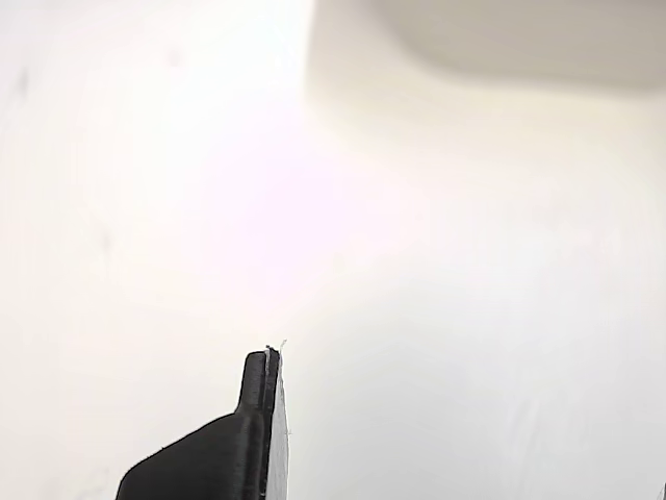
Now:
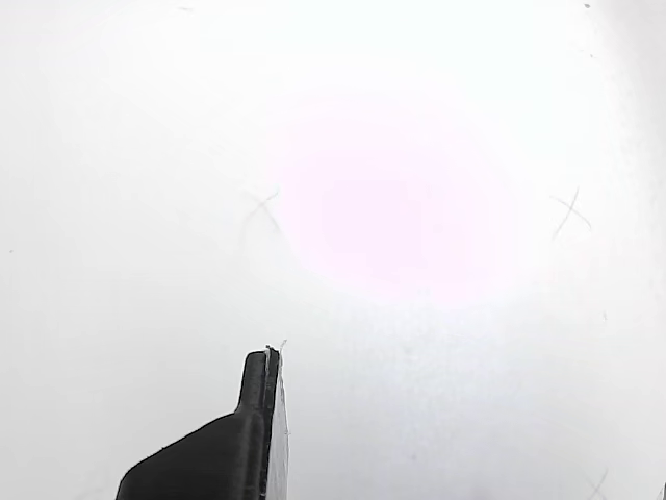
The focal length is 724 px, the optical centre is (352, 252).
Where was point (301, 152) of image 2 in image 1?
out of view
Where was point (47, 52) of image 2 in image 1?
[108, 373]
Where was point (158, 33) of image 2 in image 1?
[225, 371]
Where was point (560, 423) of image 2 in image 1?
out of view
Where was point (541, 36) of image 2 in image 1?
[641, 373]
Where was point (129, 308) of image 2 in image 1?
out of view
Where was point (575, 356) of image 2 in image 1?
out of view
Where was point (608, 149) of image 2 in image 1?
out of view
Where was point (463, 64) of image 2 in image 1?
[552, 421]
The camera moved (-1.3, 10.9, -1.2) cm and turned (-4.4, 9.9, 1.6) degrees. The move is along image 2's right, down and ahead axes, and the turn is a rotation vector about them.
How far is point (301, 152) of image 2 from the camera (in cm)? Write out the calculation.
In image 1: out of view, so can't triangulate
Estimated depth ≈ 23.7 cm
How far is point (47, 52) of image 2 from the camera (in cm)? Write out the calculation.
In image 1: (108, 373)
Lens distortion: too large to triangulate
Estimated depth ≈ 24.8 cm
